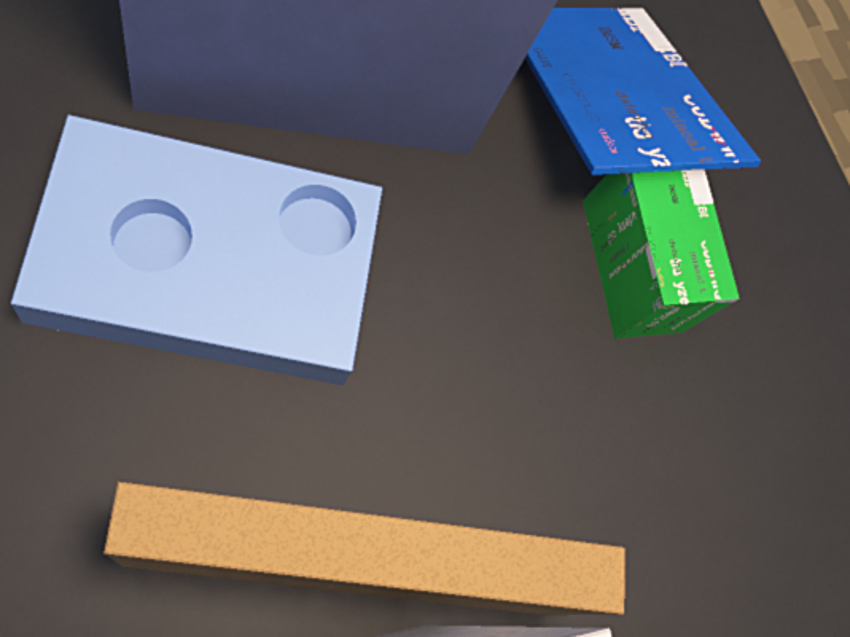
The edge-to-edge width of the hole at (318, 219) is 0.04 m.
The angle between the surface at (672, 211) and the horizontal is 0 deg.
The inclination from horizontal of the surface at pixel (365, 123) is 90 deg.
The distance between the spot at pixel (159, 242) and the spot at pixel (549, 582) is 0.24 m.
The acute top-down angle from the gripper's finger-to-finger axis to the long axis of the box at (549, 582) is 6 deg.
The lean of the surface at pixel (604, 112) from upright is 66 deg.
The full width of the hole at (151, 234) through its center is 0.04 m.
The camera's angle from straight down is 24 deg.
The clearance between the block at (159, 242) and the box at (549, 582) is 0.07 m.
